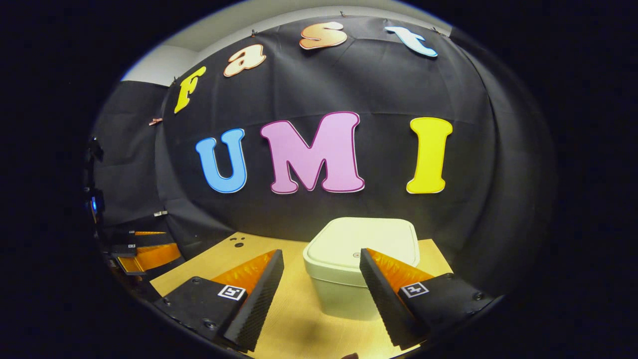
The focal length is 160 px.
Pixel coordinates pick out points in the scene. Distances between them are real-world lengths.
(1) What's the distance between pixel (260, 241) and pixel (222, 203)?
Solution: roughly 308 millimeters
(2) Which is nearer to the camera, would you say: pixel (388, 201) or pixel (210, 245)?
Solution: pixel (388, 201)
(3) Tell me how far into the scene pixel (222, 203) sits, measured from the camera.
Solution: roughly 704 millimeters
